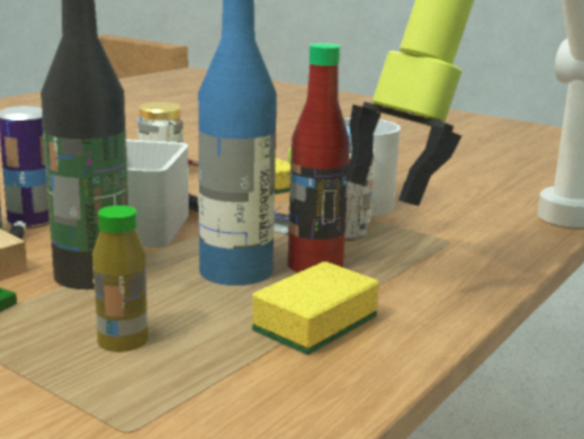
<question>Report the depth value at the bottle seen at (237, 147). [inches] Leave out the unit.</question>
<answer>29.6</answer>
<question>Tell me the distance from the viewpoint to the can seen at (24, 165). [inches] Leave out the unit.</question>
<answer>35.5</answer>
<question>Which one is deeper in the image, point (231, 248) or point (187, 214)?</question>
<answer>point (187, 214)</answer>
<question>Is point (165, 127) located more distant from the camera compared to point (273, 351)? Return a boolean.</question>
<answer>True</answer>
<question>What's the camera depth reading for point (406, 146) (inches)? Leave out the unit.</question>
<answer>53.0</answer>
